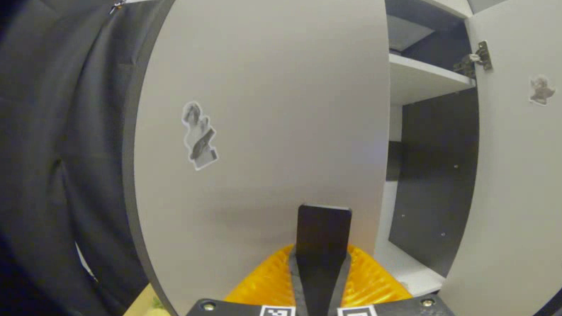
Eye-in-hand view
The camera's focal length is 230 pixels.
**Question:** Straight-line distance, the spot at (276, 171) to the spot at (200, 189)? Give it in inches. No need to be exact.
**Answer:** 4 inches

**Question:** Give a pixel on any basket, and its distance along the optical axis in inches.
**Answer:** Basket not found

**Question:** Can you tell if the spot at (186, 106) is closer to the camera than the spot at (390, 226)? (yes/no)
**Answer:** Yes

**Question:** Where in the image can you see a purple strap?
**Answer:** Not in this picture

